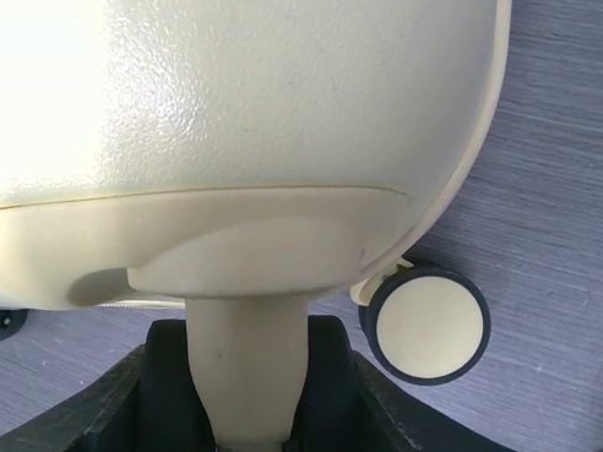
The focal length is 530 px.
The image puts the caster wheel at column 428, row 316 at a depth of 24.8 cm.
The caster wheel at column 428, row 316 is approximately 5.6 cm in width.
